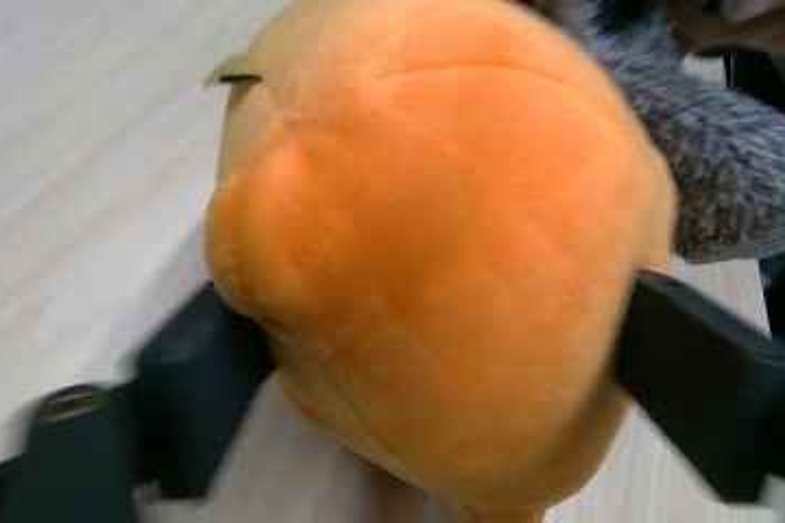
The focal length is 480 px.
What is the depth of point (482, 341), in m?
0.070
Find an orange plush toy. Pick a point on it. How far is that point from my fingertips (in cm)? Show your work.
Where the fingertips would meet: pixel (437, 293), depth ≈ 11.4 cm
Orange plush toy: pixel (439, 219), depth ≈ 6.9 cm
Ahead = object depth − fingertip depth = 6.9 − 11.4 = -4.5 cm
Right of the fingertips ≈ -0.3 cm
Down from the fingertips ≈ -1.4 cm
Straight-line distance = √(ahead² + right² + down²) = √((-4.5)² + (-0.3)² + (-1.4)²) = 4.7 cm
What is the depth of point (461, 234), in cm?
6.9
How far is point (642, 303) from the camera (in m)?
0.079
